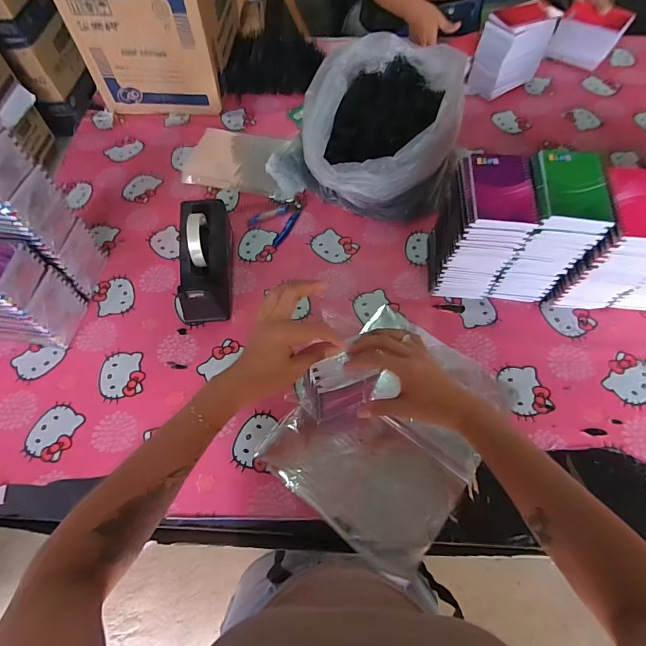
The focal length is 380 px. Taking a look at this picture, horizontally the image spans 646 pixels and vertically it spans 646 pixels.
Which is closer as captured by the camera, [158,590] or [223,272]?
[223,272]

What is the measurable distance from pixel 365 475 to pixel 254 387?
25.6 centimetres

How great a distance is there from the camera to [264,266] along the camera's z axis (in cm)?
72.6

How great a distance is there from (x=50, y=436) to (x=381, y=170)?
2.236ft

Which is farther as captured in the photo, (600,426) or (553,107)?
(553,107)

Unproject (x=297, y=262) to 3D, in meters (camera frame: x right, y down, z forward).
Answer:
(-0.051, -0.115, 0.730)

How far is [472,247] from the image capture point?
56.7 cm

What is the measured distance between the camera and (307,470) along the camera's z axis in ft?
1.820

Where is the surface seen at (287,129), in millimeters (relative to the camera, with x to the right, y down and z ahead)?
(-95, -514, 1017)

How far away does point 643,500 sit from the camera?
21.68 inches

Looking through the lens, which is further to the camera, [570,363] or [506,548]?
[570,363]

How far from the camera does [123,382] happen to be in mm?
614

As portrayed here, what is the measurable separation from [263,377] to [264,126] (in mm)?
839

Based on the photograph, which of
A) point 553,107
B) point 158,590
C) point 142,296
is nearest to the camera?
point 142,296

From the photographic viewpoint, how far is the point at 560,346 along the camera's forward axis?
0.652m

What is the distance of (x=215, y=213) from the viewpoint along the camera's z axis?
0.662 meters

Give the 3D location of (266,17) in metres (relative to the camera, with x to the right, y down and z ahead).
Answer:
(-0.315, -1.670, 2.096)

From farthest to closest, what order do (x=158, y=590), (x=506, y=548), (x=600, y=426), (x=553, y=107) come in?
(x=158, y=590)
(x=553, y=107)
(x=600, y=426)
(x=506, y=548)

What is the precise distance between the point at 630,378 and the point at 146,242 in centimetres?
88.2

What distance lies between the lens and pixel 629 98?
0.958 metres

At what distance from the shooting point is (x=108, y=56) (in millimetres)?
839

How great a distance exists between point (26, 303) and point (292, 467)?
458 mm

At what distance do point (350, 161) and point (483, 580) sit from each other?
1.416 metres
